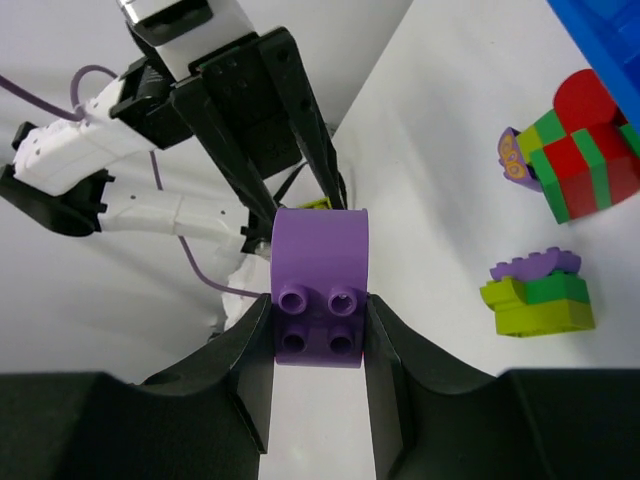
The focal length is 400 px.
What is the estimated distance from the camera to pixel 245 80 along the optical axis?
0.829 feet

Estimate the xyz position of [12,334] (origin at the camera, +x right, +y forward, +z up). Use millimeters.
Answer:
(-1005, 1241, -286)

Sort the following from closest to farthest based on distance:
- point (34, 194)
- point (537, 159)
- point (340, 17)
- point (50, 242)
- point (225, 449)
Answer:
point (225, 449) → point (537, 159) → point (34, 194) → point (340, 17) → point (50, 242)

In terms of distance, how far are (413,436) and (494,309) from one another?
0.963ft

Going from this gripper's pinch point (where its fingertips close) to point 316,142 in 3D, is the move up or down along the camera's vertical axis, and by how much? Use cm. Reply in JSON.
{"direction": "up", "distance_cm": 8.8}

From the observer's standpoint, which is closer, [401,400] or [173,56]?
[401,400]

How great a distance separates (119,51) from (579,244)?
2.568 feet

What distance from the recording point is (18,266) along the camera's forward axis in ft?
3.484

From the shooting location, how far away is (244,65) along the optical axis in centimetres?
24.5

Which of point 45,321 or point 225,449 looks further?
point 45,321

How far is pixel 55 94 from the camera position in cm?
74.0

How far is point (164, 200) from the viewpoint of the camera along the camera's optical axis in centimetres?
54.3

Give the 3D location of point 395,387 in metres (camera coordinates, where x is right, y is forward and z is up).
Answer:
(0.014, 0.078, -0.028)

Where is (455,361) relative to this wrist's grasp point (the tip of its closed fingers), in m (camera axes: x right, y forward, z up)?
(0.030, -0.066, -0.003)

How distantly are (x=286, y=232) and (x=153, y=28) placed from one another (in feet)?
0.590

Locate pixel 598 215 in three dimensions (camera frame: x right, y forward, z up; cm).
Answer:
(21.1, 30.3, 2.3)

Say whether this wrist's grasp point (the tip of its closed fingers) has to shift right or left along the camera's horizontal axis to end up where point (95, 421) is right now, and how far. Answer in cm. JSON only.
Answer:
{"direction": "left", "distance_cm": 1.9}

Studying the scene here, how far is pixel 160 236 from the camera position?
1.094 metres

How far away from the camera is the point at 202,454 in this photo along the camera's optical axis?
0.198ft

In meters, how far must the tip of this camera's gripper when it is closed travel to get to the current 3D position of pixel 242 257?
1.070

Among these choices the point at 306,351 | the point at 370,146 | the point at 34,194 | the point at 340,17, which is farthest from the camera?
the point at 340,17

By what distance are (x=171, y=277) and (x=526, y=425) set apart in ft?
4.264

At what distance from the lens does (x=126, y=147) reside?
38.8 centimetres

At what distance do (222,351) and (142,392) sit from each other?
0.158ft

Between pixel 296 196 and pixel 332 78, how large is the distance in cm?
25.4

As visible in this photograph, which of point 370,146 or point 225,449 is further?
point 370,146

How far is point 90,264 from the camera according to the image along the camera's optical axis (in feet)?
3.658
